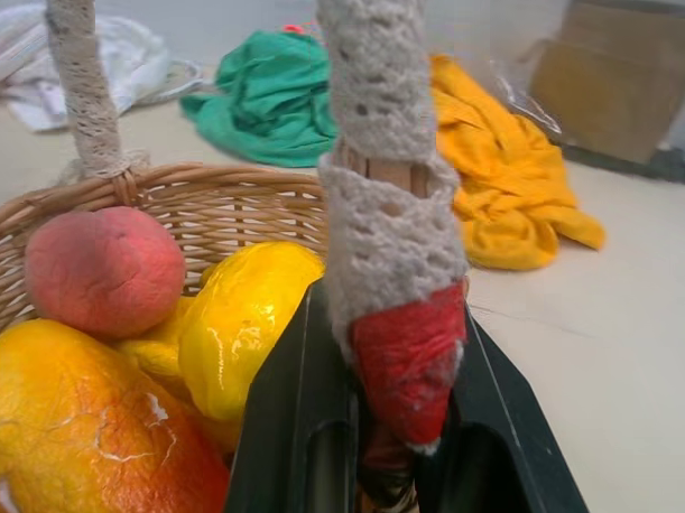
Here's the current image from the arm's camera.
Query: Pick the nearer of pixel [474, 235] and pixel [515, 167].
Result: Of pixel [474, 235] and pixel [515, 167], the camera is closer to pixel [474, 235].
Query: Let me know how far beyond pixel [431, 193] pixel [227, 311] sits along the viewing direction. No need to be exact.
Result: The range offset of pixel [227, 311] beyond pixel [431, 193] is 7 centimetres.
Query: Quick sanity check: pixel [131, 72] more than 100 centimetres out from the camera?
Result: No.
Query: Compute the depth of pixel [212, 300] in camera coordinates. No need to be exact.
Result: The camera is separated from pixel [212, 300] by 14 centimetres.
Query: From the camera, how far is pixel [160, 260]? No need to be exact.
Result: The camera is separated from pixel [160, 260] by 18 centimetres.
